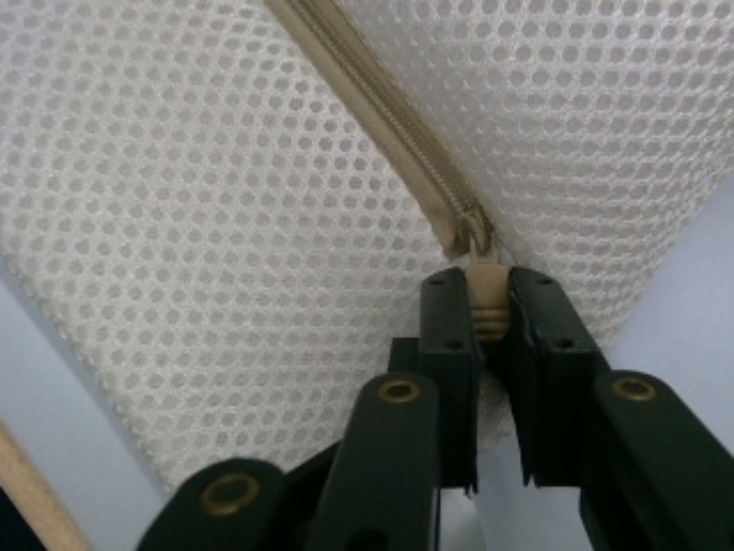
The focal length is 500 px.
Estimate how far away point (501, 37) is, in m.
0.11
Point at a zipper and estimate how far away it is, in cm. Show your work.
Location: (377, 109)
Edges: (370, 134), (409, 106)
Apparent span = sqrt((409 - 370)^2 + (134 - 106)^2) = 48 px
Physical span ≈ 1.1 cm
Depth = focal length * physical span / apparent span = 500 * 1.1 / 48 = 11.5 cm
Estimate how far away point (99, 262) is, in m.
0.12
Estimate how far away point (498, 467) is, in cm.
13.2
